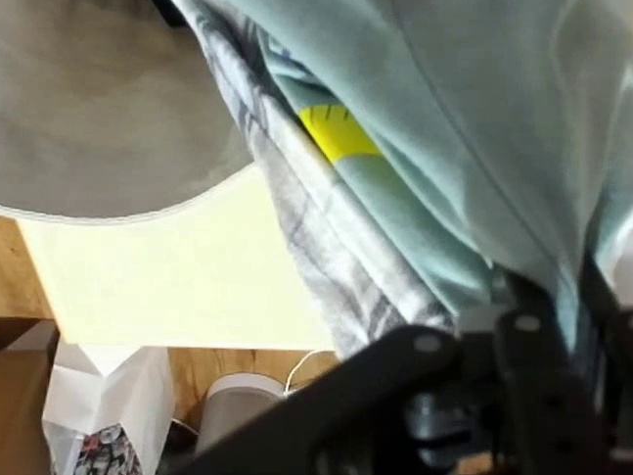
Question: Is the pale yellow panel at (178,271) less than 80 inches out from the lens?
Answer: yes

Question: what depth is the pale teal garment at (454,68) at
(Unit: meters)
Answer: 0.165 meters

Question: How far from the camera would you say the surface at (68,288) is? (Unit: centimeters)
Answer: 100.0 centimeters

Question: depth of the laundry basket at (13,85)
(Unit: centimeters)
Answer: 43.3 centimeters

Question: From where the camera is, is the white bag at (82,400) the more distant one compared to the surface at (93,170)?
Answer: yes

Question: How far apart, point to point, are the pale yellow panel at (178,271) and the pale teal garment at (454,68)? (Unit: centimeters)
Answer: 82.9 centimeters

